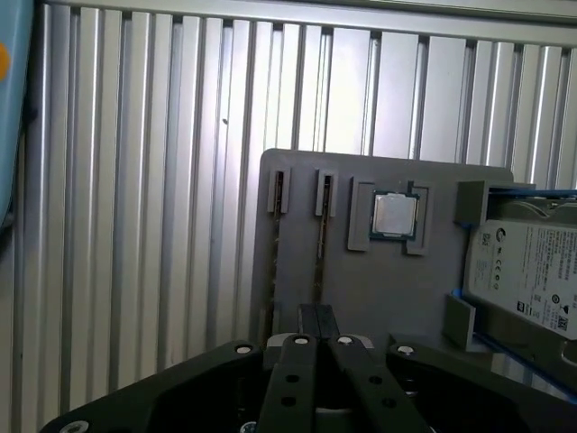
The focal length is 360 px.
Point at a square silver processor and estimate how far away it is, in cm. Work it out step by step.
Location: (395, 209)
Edge pixels: (392, 236), (396, 193)
Size in the image = sqrt((396 - 392)^2 + (236 - 193)^2) = 43 px
Physical size ≈ 3.3 cm
Depth = focal length * physical size / size in the image = 360 * 3.3 / 43 = 27.6 cm
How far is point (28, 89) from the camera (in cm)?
28.1
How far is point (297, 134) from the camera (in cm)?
28.8
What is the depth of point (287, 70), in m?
0.284
